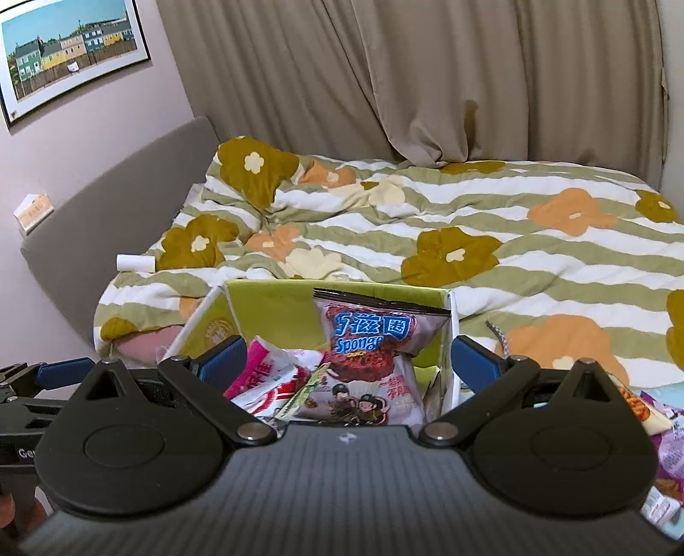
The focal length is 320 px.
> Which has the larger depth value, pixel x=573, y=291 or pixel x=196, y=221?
pixel x=196, y=221
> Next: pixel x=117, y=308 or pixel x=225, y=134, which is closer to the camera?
pixel x=117, y=308
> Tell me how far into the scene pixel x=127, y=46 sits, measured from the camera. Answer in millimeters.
888 mm
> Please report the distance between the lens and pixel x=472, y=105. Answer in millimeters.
971 mm
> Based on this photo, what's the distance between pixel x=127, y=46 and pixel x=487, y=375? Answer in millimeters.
1626 mm
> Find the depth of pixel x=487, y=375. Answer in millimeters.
99 mm
